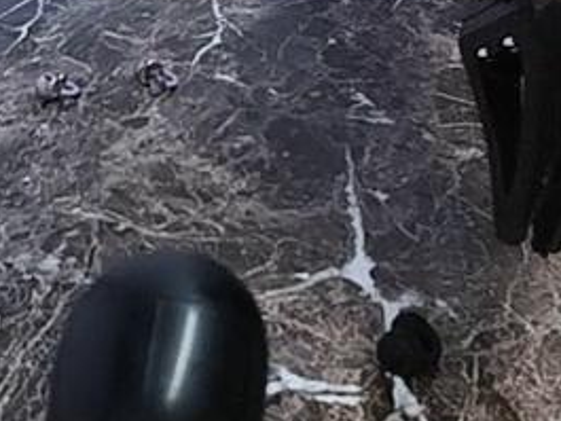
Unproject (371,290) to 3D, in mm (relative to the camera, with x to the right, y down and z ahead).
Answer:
(37, 32, 292)

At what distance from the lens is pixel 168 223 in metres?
0.33

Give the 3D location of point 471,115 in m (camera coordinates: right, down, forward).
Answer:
(0.112, -0.053, 0.415)

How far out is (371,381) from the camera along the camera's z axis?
253 millimetres

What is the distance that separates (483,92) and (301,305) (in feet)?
0.35

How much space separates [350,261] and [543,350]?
0.296ft

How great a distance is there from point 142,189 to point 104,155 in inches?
1.71

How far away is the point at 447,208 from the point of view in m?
0.34

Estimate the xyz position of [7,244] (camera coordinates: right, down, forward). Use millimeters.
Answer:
(-124, 17, 316)

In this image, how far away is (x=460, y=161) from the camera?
0.37 meters

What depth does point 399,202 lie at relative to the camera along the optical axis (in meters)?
0.34

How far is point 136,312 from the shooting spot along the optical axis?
0.07 metres

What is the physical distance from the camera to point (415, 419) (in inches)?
9.32

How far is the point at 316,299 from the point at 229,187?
0.09m

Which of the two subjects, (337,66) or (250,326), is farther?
(337,66)

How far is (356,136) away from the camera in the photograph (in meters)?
0.40

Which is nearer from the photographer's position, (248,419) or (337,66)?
(248,419)

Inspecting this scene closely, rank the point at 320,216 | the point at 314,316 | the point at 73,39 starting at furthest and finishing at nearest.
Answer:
the point at 73,39
the point at 320,216
the point at 314,316

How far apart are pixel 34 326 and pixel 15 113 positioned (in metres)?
0.20

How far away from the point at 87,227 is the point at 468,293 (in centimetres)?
17.2

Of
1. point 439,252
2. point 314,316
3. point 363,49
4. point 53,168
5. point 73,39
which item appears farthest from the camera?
point 73,39

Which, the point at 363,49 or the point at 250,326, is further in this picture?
the point at 363,49

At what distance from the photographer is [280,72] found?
47.0 cm
